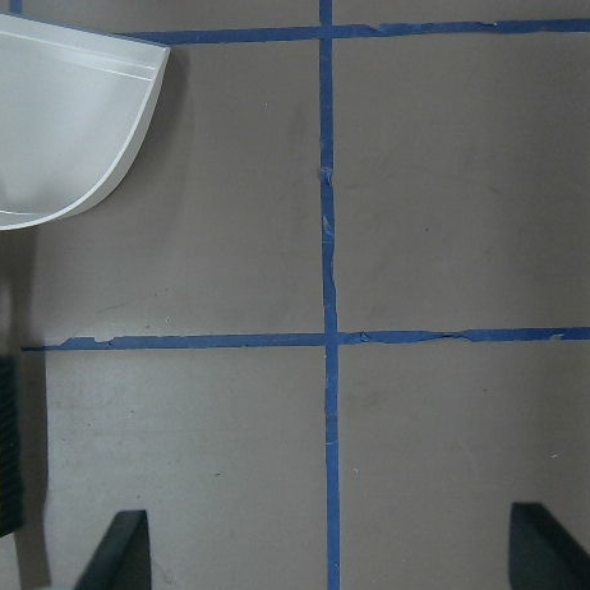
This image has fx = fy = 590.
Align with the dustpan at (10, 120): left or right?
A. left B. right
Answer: A
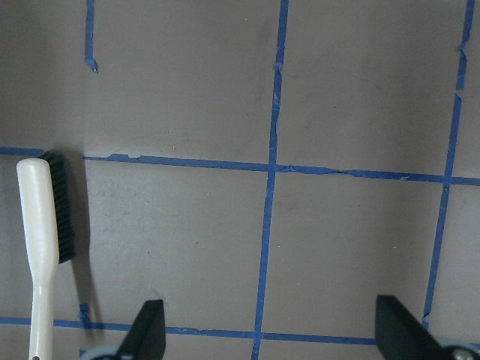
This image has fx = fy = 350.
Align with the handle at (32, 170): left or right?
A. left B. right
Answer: A
